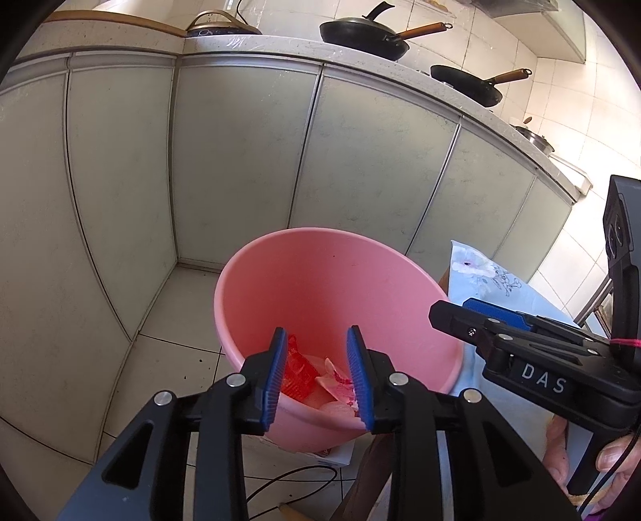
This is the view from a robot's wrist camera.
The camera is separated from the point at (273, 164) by 61.0 cm.
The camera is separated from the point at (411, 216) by 71.9 cm.
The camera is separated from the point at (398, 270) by 28.9 cm.
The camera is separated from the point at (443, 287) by 32.8 cm.
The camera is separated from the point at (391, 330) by 30.2 cm.
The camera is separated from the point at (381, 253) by 29.6 cm.
